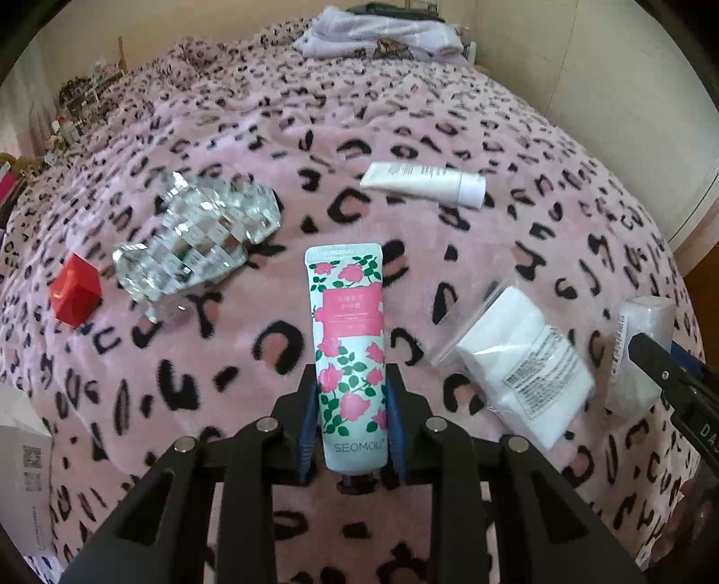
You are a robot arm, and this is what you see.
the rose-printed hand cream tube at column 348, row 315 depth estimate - 11.3cm
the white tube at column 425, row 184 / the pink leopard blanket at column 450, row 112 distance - 23.1cm
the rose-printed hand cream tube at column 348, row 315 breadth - 2.8cm
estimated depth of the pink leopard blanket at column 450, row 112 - 32.0cm
